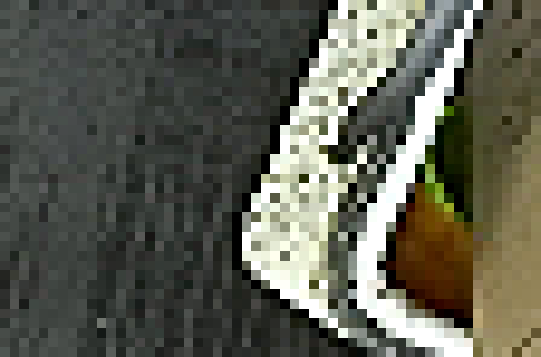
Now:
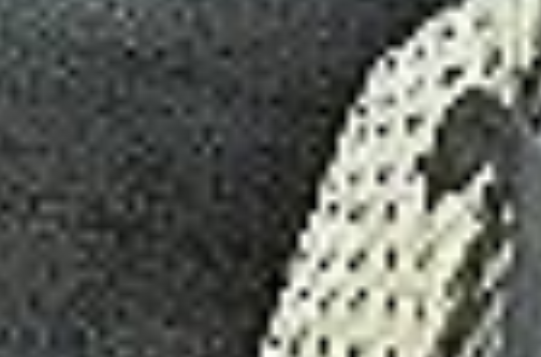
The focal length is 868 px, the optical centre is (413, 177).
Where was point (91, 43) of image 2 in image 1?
out of view
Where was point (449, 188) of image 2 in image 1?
out of view
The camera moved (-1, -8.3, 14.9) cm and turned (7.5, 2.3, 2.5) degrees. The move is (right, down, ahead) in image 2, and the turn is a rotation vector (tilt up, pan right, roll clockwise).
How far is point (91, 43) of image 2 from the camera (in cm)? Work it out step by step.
Same point in image 1: out of view, so can't triangulate
Depth by eye ≈ 34.0 cm
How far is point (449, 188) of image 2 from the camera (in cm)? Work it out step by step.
Same point in image 1: out of view, so can't triangulate
Depth by eye ≈ 24.0 cm
